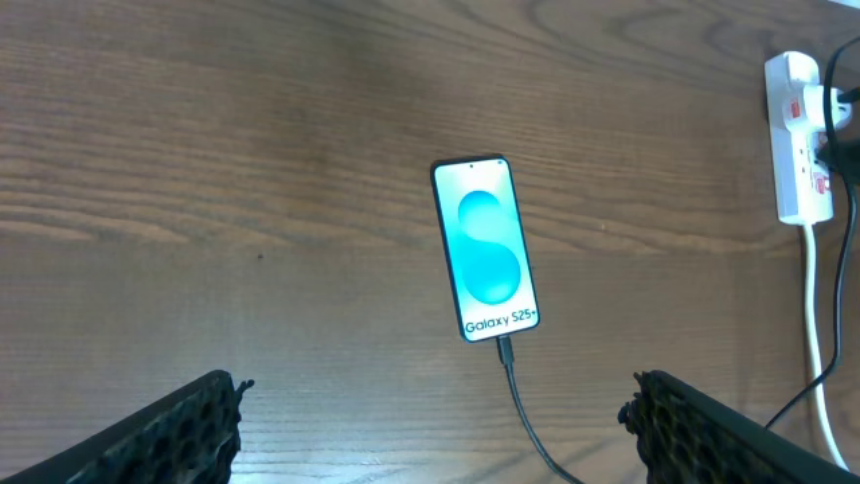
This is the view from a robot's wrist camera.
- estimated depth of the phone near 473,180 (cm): 39.1
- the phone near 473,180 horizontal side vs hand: right
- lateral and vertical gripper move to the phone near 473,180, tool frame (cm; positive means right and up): 3.6, -5.1
